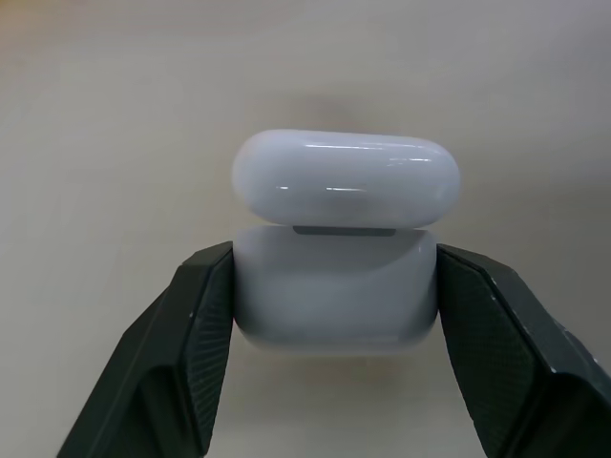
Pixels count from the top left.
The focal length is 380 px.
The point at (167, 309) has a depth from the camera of 0.066 m.
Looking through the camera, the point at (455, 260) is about 0.083 m away.
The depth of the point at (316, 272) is 0.084 m.
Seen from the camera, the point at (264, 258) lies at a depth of 0.083 m.
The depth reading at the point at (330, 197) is 0.076 m.
